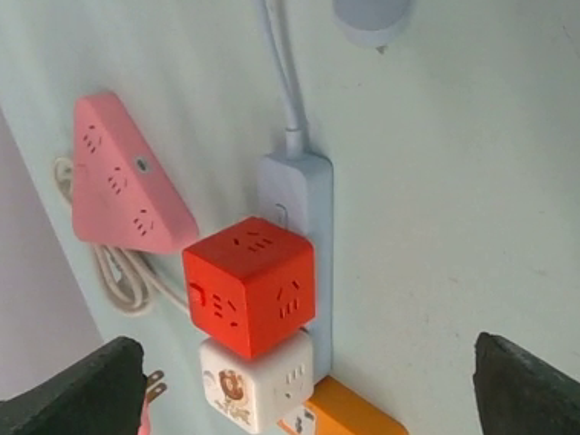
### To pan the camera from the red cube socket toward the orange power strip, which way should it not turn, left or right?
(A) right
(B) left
(B)

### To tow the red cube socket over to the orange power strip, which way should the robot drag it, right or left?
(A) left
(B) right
(B)

